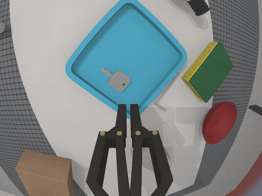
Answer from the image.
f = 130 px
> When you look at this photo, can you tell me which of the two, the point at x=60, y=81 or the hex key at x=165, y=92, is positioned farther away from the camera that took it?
It would be the hex key at x=165, y=92.
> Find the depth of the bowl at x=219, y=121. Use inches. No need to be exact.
Close to 10 inches.
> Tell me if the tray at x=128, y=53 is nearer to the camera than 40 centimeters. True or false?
true
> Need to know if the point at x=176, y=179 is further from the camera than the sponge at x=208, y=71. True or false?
true
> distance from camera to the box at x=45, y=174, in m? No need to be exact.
That's 0.16 meters.
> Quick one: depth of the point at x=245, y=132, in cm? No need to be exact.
Roughly 170 centimeters.
